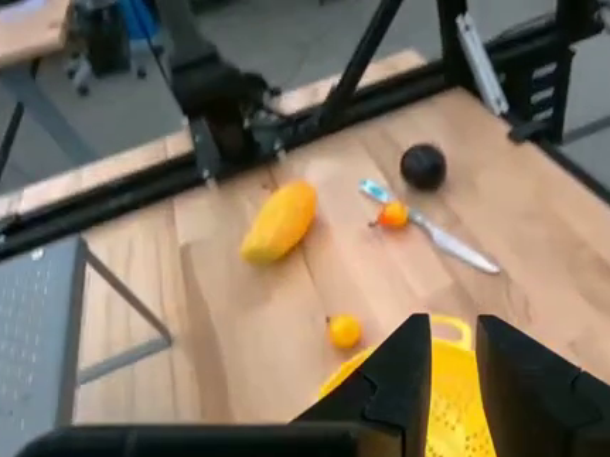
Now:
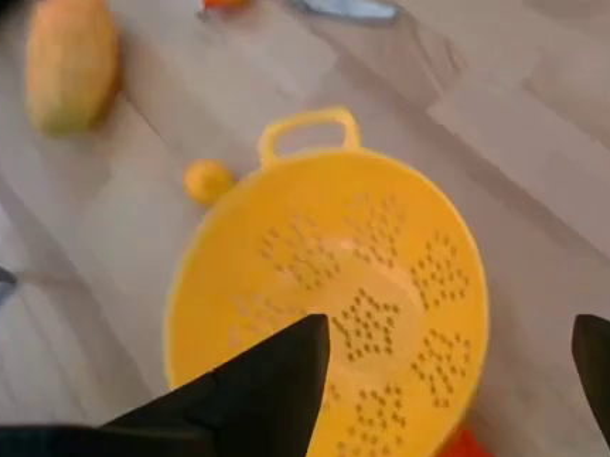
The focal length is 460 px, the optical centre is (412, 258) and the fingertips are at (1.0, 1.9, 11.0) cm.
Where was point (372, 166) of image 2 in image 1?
[469, 361]
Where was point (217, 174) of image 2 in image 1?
[354, 329]
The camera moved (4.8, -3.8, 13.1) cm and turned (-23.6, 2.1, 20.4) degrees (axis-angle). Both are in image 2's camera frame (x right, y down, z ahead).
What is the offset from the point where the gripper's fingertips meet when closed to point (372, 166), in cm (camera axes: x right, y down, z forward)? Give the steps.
In image 1: (469, 361)
Lens distortion: small
Corrected for the turn = (469, 361) rotated by (23.6, -2.1, -20.4) degrees = (451, 149)
Shift in x = 451 - 372 = 79 px
Pixels from centre = 451 - 412 = 39 px
Depth = (focal length * move right - pixels from centre * move ahead) / shift = (460 * 4.8 - 39 * 13.1) / 79 = (2208 - 510.9) / 79 = 1697.1 / 79 = 21.5 cm
Right of the camera = (x - centre x) * depth / focal length = (372 - 412) * 21.5 / 460 = -1.9 cm
Down from the camera = (y - centre y) * depth / focal length = (166 - 258) * 21.5 / 460 = -4.3 cm
Offset = (right, down, depth) - fingertips = (-1.9, -4.3, 21.5) - (1.0, 1.9, 11.0) = (-2.9, -6.2, 10.5) cm
Between the fingers? no
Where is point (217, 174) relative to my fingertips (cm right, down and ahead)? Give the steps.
In image 1: (354, 329)
Lens distortion: small
Corrected for the turn = (354, 329) rotated by (23.6, -2.1, -20.4) degrees = (331, 160)
Shift in x = 331 - 217 = 114 px
Pixels from centre = 331 - 412 = -81 px
Depth = (focal length * move right - pixels from centre * move ahead) / shift = (460 * 4.8 - (-81) * 13.1) / 114 = (2208 - (-1061.1)) / 114 = 3269.1 / 114 = 28.7 cm
Right of the camera = (x - centre x) * depth / focal length = (217 - 412) * 28.7 / 460 = -12.2 cm
Down from the camera = (y - centre y) * depth / focal length = (174 - 258) * 28.7 / 460 = -5.2 cm
Offset = (right, down, depth) - fingertips = (-12.2, -5.2, 28.7) - (1.0, 1.9, 11.0) = (-13.2, -7.1, 17.7) cm
Between the fingers? no
